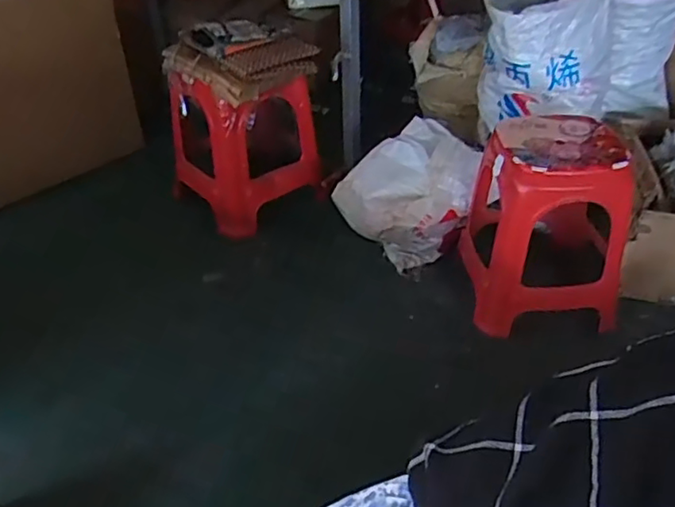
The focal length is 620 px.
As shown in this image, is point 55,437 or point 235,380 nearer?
point 55,437

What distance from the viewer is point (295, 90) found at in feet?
5.76

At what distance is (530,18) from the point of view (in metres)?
1.66

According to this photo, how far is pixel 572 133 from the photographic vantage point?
152.9 centimetres

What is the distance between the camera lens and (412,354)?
153.8 centimetres

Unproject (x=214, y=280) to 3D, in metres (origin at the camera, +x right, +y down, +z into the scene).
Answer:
(-0.322, 0.070, 1.637)

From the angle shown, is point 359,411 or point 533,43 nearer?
point 359,411

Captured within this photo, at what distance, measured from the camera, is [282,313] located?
1.61m

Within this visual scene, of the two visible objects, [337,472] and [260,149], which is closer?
[337,472]

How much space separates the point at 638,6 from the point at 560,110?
1.450 ft

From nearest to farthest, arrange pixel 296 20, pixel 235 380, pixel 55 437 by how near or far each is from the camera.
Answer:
1. pixel 55 437
2. pixel 235 380
3. pixel 296 20

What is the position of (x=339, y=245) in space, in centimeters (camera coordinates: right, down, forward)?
(0.6, -2.4, 178.3)

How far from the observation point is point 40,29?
6.238 feet

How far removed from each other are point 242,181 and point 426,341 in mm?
684

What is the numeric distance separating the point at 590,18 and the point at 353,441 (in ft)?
4.36

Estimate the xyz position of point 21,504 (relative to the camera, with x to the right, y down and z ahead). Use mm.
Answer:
(-587, 466, 1160)

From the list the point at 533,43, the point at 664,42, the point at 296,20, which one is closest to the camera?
the point at 533,43

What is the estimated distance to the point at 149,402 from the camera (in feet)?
4.75

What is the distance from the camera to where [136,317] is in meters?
1.53

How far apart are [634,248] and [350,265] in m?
0.73

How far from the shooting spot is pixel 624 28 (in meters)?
1.91

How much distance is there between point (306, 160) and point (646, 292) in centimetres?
101.3

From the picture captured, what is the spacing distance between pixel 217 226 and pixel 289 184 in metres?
0.28
